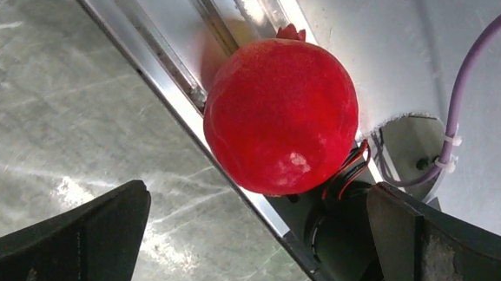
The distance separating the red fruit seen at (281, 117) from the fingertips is 3.1 cm.
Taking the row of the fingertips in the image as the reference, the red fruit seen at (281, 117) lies above it.
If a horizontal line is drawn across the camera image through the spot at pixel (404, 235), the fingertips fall above it.
